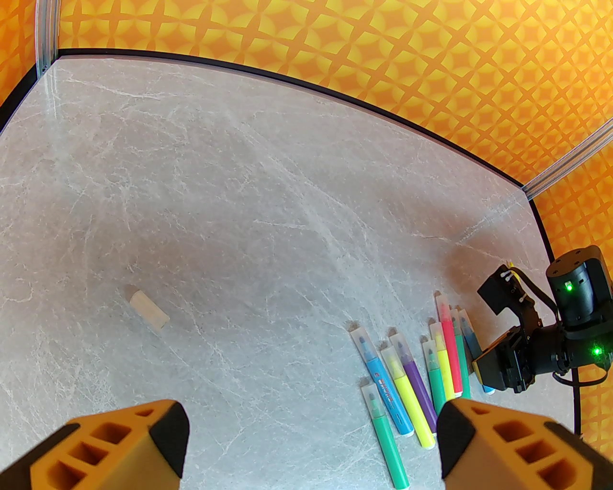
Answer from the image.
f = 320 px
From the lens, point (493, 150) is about sixty-four centimetres away.
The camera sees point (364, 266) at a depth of thirty-six centimetres.
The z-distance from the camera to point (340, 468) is twenty-five centimetres.
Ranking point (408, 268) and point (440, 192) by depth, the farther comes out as point (440, 192).
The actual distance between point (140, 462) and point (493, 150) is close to eighty-two centimetres.
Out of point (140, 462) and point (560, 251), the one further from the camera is point (560, 251).
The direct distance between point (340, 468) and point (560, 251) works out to eighty-one centimetres.
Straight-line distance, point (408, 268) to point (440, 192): nineteen centimetres.
